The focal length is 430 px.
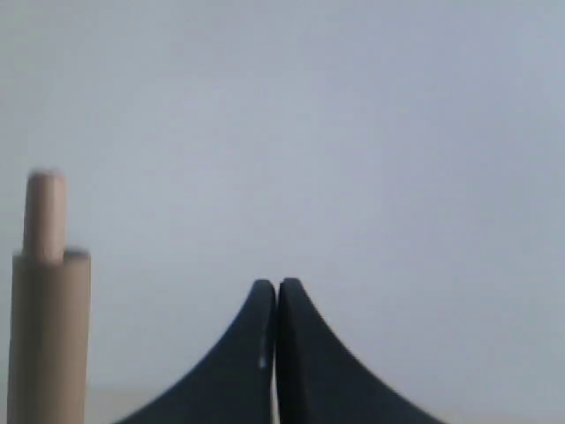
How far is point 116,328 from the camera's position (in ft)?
2.185

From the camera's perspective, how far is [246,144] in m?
0.657

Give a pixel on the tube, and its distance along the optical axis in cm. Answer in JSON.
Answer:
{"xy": [49, 336], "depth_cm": 29.2}

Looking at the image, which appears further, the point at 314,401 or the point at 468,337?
the point at 468,337

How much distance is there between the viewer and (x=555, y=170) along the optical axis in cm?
68.2

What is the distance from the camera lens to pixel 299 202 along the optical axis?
66.8 cm

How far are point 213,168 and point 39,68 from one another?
28.4cm

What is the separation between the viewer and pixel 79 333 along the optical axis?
30.5 cm

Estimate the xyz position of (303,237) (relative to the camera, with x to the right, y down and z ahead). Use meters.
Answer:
(0.035, 0.067, 0.672)

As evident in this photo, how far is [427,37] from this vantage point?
0.657 metres

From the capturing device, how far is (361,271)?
26.76 inches

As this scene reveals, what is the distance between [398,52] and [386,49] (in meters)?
0.019

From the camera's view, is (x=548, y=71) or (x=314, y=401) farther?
(x=548, y=71)

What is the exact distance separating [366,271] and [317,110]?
26.0 centimetres

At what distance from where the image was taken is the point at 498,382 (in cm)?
69.9

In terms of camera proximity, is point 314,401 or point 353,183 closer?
point 314,401

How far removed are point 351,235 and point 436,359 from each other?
0.787 ft

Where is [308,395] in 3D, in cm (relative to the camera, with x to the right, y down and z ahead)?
(0.4, 3.0, 6.6)
